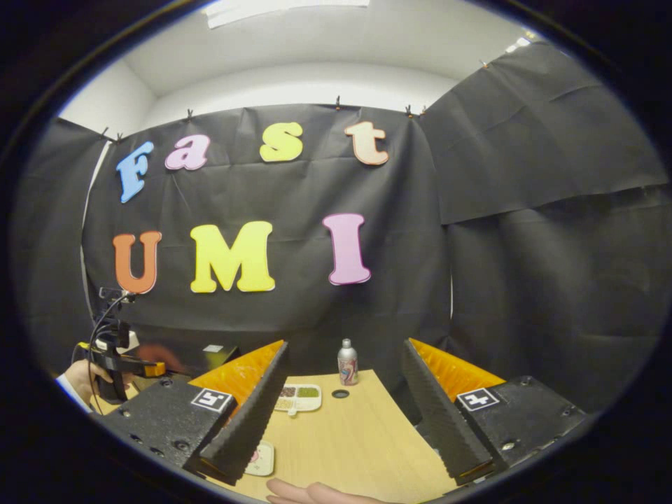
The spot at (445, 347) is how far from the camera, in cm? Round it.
89 centimetres.
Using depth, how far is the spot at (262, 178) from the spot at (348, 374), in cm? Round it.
91 centimetres.
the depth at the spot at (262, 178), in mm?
867 millimetres.
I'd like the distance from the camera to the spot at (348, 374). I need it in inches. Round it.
25 inches.
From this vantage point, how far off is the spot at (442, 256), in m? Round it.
0.92 metres.
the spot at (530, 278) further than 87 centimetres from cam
No.
